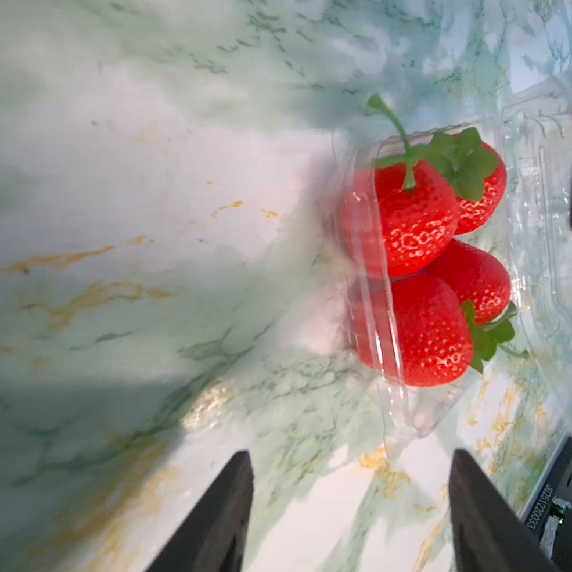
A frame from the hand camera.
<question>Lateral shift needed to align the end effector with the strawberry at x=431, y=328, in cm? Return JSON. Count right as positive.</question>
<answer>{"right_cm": 3.2}</answer>
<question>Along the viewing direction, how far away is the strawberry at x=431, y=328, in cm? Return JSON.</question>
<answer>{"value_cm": 13.9}</answer>
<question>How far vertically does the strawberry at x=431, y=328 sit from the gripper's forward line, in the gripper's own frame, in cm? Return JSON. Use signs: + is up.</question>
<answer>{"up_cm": 0.3}</answer>
